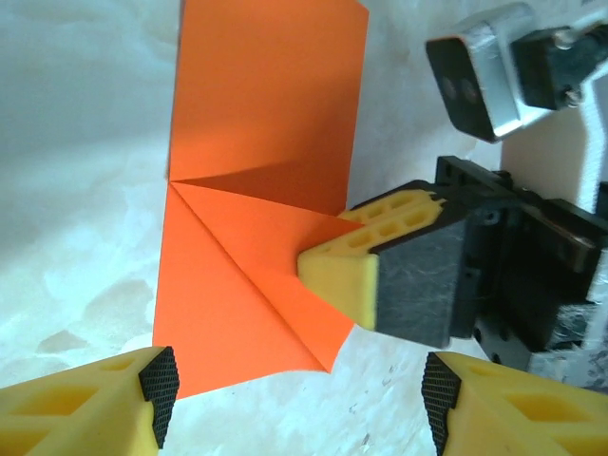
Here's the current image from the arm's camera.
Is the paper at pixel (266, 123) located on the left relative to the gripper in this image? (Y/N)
Y

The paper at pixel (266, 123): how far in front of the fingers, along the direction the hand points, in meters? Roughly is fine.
0.11

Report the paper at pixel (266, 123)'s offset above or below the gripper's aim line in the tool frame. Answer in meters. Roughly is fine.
up 0.04

